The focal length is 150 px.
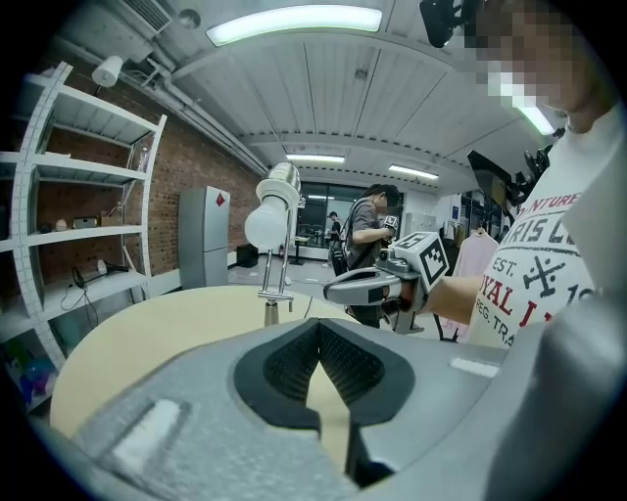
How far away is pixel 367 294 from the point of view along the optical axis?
0.185 m

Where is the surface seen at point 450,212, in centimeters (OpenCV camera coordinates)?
(473.9, -125.0, 399.7)

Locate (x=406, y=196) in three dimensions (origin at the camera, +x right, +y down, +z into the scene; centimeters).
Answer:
(294.6, -169.0, 415.8)

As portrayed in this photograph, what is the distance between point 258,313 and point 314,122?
273.9 cm

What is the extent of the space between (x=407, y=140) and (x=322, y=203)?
280.8cm

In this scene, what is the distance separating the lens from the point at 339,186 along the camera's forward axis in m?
4.289

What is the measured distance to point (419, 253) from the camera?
0.170 m

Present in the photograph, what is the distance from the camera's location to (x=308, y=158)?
265.4cm

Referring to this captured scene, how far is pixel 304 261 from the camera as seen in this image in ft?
14.033

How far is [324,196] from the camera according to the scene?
4.359 meters

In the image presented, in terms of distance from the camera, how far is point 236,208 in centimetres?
304.9

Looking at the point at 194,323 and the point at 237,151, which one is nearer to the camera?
the point at 194,323

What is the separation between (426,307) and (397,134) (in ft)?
9.537

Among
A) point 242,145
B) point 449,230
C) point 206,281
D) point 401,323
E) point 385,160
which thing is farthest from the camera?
point 449,230

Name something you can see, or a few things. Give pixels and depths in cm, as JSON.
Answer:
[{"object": "lamp", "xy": [275, 211], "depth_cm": 15.8}]

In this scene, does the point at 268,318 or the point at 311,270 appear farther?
the point at 311,270

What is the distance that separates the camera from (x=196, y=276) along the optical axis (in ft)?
5.352

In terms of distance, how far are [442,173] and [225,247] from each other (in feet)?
16.262
